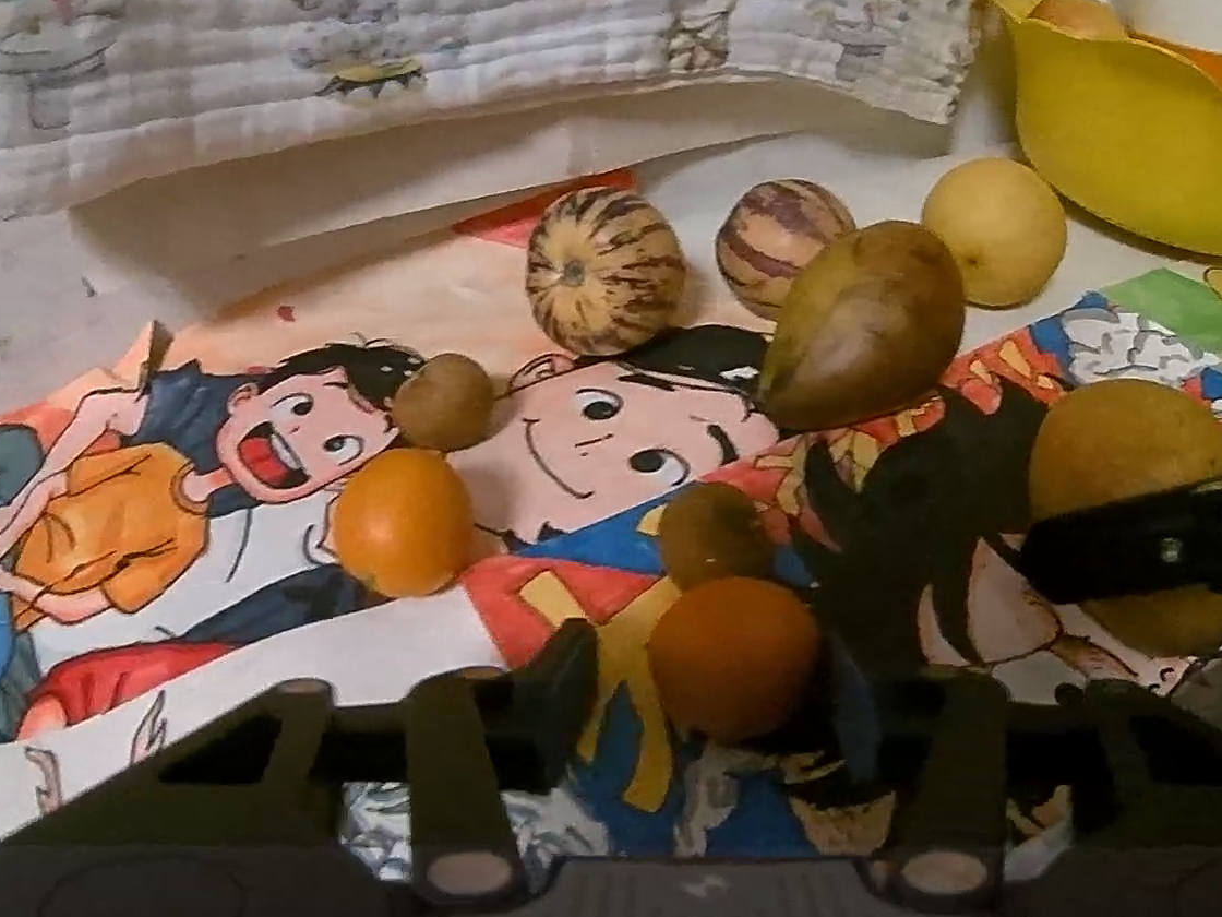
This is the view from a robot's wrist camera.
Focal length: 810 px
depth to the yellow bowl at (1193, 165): 11 inches
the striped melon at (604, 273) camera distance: 9 inches
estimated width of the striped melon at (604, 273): 2 inches
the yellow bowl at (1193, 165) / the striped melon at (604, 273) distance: 10 inches
